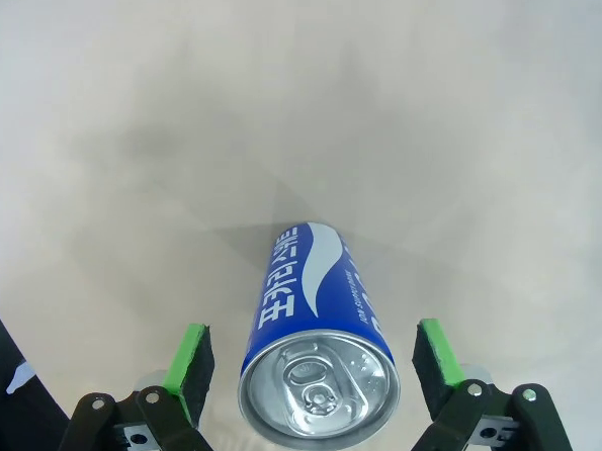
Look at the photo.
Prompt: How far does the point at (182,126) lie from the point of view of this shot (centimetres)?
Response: 20.8

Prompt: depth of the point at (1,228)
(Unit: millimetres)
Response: 223

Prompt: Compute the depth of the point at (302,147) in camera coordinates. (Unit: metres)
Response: 0.212

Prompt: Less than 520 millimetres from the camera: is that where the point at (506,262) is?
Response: Yes

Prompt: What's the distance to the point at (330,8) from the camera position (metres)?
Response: 0.191

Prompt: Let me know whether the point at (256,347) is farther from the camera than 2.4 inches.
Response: Yes

